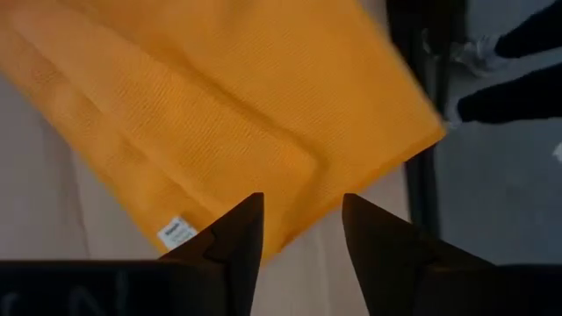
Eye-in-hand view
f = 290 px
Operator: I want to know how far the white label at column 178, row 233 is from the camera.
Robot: approx. 16.6 cm
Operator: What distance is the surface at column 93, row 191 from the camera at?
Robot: approx. 16.4 cm
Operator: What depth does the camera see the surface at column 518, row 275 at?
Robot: approx. 3.8 cm
